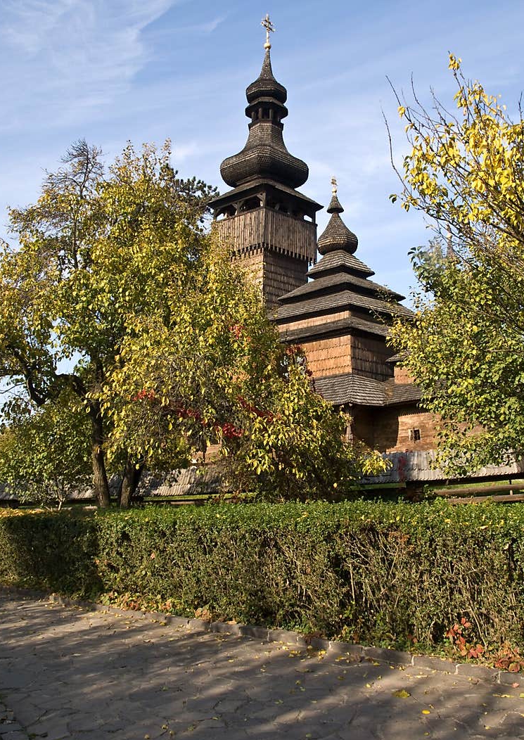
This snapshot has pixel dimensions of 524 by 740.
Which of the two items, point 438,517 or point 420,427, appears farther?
point 420,427

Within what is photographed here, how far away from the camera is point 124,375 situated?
39.7ft

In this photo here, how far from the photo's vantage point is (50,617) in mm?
10897

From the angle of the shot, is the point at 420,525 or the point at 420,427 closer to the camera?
the point at 420,525

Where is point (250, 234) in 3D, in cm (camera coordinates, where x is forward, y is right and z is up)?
(3855, -69, 784)

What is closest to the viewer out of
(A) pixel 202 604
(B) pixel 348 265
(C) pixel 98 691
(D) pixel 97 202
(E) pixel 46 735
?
(E) pixel 46 735

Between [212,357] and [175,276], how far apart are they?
3.15 meters

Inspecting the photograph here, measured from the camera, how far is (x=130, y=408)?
11.9 metres

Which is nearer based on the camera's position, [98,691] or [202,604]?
[98,691]

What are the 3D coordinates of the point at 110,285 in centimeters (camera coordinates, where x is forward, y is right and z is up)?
(1457, -332, 183)

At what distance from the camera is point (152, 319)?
12.7 meters

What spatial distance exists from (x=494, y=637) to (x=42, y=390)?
1265 centimetres

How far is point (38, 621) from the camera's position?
10.6 m

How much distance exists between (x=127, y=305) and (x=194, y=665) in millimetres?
8847

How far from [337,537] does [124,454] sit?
942cm

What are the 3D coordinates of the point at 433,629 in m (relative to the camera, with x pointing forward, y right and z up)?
(7.22, 1.91, -2.90)

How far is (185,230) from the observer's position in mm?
16389

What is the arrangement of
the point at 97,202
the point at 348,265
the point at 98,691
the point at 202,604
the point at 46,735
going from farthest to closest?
the point at 348,265, the point at 97,202, the point at 202,604, the point at 98,691, the point at 46,735

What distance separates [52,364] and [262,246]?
77.5 feet

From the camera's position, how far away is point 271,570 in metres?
8.60

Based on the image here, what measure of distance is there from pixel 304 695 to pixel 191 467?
15.8 m

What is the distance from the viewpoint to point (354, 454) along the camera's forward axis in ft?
42.2

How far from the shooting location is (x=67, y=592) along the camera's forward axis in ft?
40.7
